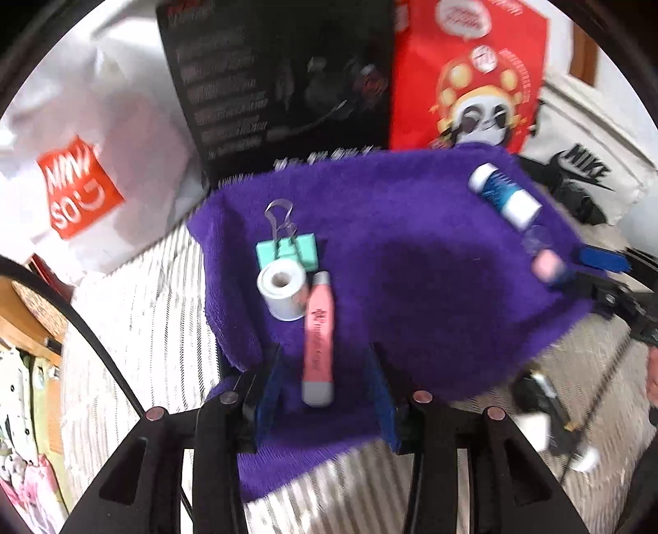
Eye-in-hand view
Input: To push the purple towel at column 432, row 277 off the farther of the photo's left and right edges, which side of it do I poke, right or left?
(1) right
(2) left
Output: 1
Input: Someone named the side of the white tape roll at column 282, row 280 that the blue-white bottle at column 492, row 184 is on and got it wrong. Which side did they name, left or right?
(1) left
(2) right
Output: 1
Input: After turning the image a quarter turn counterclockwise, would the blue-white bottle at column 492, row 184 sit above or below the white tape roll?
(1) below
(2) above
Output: 2
